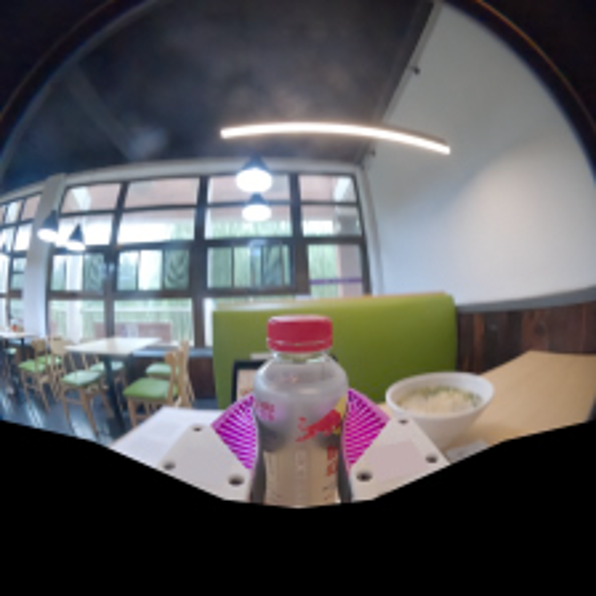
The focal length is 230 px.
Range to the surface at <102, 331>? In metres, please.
2.213 metres
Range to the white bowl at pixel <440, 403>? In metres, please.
0.299 metres
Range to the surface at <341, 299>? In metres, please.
1.080 metres
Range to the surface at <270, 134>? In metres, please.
2.333 metres
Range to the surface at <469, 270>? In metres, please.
1.197 metres
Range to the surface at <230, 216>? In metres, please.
2.867 metres
